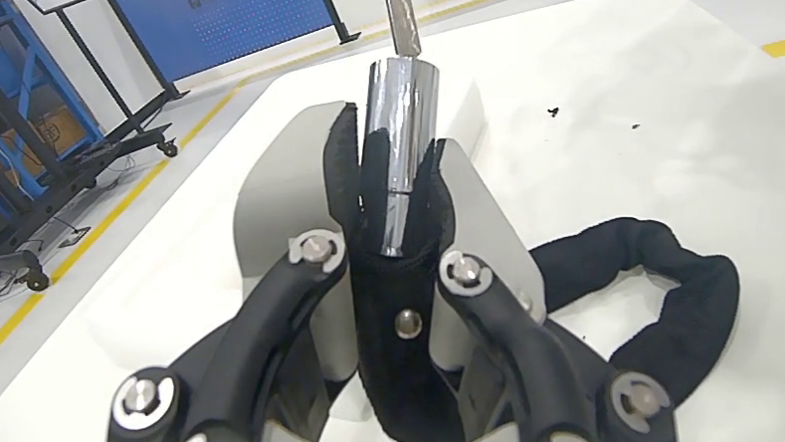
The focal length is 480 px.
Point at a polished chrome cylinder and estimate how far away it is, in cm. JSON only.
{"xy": [403, 83], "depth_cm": 12.3}
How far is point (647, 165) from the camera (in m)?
0.327
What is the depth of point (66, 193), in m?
2.380
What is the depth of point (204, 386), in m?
0.068
